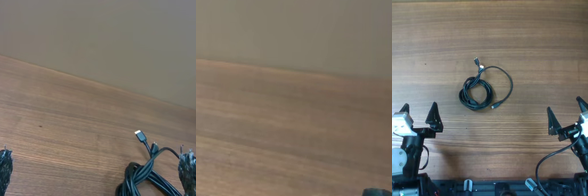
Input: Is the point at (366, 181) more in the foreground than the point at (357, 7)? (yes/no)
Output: yes
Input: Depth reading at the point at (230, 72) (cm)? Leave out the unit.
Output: 60.9
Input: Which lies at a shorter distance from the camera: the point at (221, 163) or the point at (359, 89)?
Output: point at (221, 163)
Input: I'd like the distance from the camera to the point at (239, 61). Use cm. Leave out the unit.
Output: 65.0
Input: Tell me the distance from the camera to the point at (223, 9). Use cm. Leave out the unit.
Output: 60.8
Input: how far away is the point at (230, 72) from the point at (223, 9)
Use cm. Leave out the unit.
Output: 10.7
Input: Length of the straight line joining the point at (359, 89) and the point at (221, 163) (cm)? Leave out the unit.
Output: 27.3
